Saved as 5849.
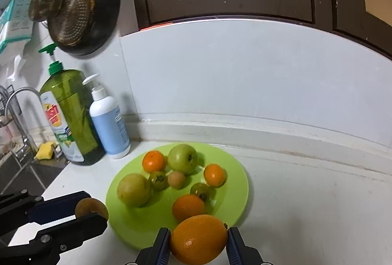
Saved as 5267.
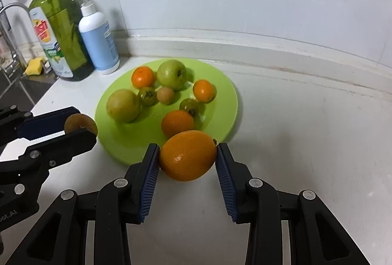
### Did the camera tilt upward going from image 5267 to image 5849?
Yes.

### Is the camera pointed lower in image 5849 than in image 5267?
No.

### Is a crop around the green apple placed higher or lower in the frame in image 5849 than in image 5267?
Lower.

